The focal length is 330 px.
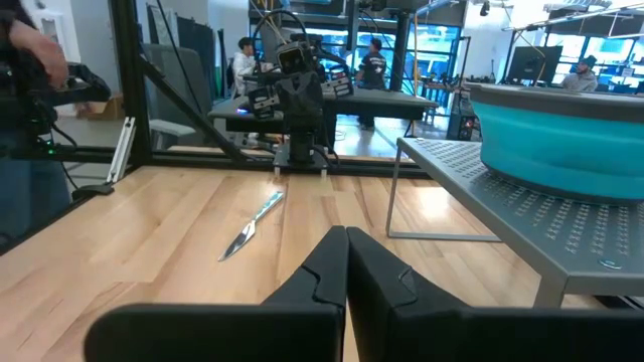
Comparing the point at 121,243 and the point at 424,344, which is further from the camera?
the point at 121,243

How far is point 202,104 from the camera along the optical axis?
6.470ft

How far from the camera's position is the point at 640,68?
3.828 meters

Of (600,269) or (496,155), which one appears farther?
(496,155)

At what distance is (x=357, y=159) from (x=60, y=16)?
187.21 inches

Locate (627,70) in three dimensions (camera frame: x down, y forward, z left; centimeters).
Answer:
(-134.8, 389.8, -369.4)

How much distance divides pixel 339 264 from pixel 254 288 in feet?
1.074

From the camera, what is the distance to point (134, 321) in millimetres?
33

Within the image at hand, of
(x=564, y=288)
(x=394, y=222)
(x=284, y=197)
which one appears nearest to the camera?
(x=564, y=288)

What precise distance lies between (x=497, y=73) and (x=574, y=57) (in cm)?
89.2

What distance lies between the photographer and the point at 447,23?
14.071 ft

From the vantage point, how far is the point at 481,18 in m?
4.191

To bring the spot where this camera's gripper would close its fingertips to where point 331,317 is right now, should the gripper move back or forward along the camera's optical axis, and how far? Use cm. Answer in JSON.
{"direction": "back", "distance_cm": 7.4}

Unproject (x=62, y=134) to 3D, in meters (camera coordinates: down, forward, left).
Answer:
(-0.116, 0.771, 0.614)

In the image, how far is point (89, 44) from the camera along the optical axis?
4094mm

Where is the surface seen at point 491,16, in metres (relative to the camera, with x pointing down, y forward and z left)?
(-2.143, 4.168, -2.206)

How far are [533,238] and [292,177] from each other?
1.851ft

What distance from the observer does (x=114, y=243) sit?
43.8 cm

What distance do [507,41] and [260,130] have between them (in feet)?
14.360

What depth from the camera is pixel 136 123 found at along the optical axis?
0.692 meters

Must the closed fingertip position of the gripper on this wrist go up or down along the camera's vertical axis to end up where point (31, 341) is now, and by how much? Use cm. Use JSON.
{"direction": "down", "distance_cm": 12.1}

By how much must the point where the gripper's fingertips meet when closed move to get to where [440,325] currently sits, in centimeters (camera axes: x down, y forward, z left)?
(-0.1, -6.9, -0.4)

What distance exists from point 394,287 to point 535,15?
5378 mm

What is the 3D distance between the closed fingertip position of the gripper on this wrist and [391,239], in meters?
0.409

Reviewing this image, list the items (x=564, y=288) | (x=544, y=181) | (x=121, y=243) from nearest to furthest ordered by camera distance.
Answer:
1. (x=564, y=288)
2. (x=544, y=181)
3. (x=121, y=243)

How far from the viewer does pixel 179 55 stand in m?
1.836

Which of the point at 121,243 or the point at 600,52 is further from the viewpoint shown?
the point at 600,52
